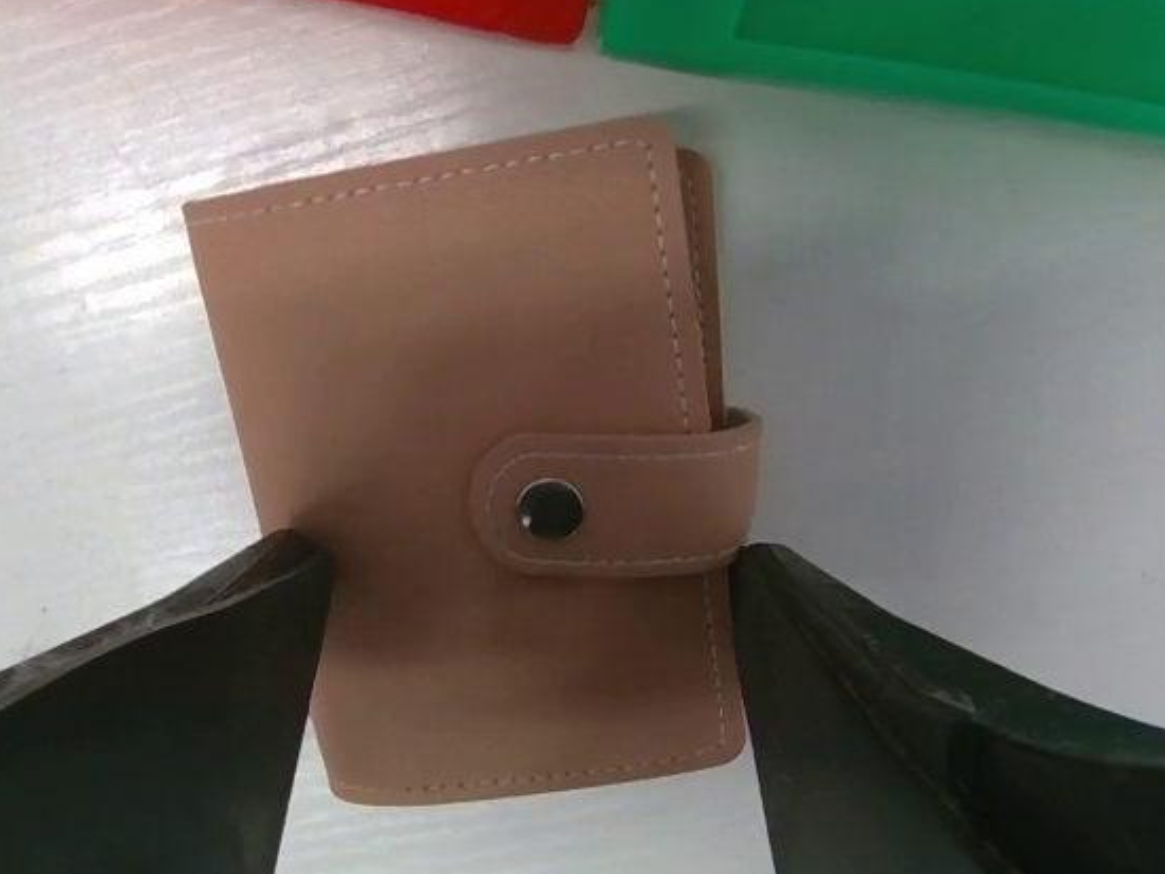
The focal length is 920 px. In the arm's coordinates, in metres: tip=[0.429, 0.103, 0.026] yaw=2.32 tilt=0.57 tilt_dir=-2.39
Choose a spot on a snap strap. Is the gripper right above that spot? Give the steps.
Snap strap: at (613, 502)
Spot straight below the gripper: (526, 556)
Error right in the image ~ 0.013 m
Error up in the image ~ 0.014 m
Image right, in the arm's axes = (cos(yaw), sin(yaw)) = (cos(2.32), sin(2.32)) = (-0.681, 0.732)
Image up, in the arm's axes = (-sin(yaw), cos(yaw)) = (-0.732, -0.681)
Move = error right * image right + error up * image up = 0.013 * (-0.681, 0.732) + 0.014 * (-0.732, -0.681) = (-0.019, 0.000) m
Goal = tip + move = (0.429, 0.103) + (-0.019, 0.000) = (0.410, 0.103) m
Distance to move = sqrt((-0.019)**2 + 0.000**2) = 0.019 m
Lined up (within 0.02 m)? 0.019 < 0.02, so yes
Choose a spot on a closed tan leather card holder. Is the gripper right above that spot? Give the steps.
Closed tan leather card holder: at (435, 324)
Spot straight below the gripper: (526, 556)
Error right in the image ~ -0.013 m
Error up in the image ~ 0.040 m
Image right, in the arm's axes = (cos(yaw), sin(yaw)) = (cos(2.32), sin(2.32)) = (-0.681, 0.732)
Image up, in the arm's axes = (-sin(yaw), cos(yaw)) = (-0.732, -0.681)
Move = error right * image right + error up * image up = -0.013 * (-0.681, 0.732) + 0.040 * (-0.732, -0.681) = (-0.020, -0.037) m
Goal = tip + move = (0.429, 0.103) + (-0.020, -0.037) = (0.409, 0.066) m
Distance to move = sqrt((-0.020)**2 + (-0.037)**2) = 0.042 m
Lined up (within 0.02 m)? 0.042 >= 0.02, so no
